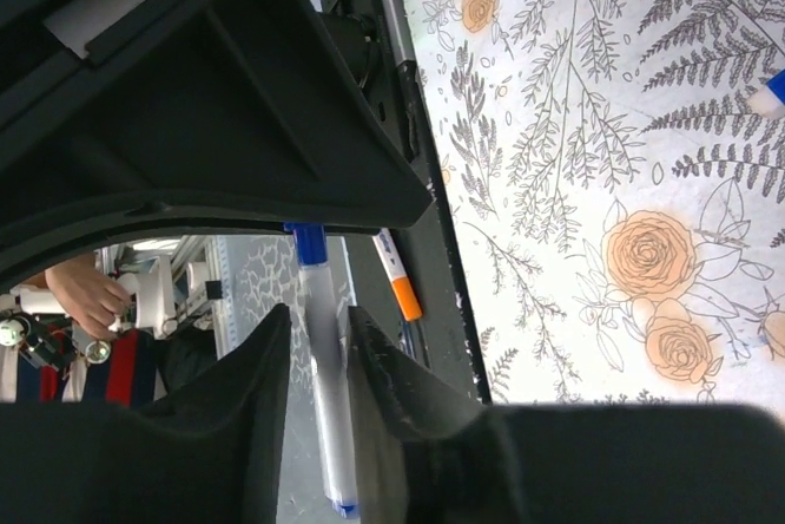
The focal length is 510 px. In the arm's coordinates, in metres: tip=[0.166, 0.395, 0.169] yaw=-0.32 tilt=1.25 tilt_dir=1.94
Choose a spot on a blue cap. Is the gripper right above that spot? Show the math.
Blue cap: pixel (309, 231)
Spot straight below the gripper: (645, 277)
Error right in the image ≈ 0.008 m (measured parallel to the ground, though from here the point appears left of the landing spot)
Error up in the image ≈ 0.023 m
Image right, in the arm's axes = (cos(yaw), sin(yaw)) = (cos(-0.32), sin(-0.32)) = (0.949, -0.315)
Image up, in the arm's axes = (-sin(yaw), cos(yaw)) = (0.315, 0.949)
Move = error right × image right + error up × image up = 0.008 × (0.949, -0.315) + 0.023 × (0.315, 0.949) = (0.015, 0.019) m
Goal = tip + move = (0.166, 0.395) + (0.015, 0.019) = (0.181, 0.414) m
Distance to move = √(0.015² + 0.019²) = 0.024 m
Lined up (within 0.02 m)? 0.024 ≥ 0.02, so no
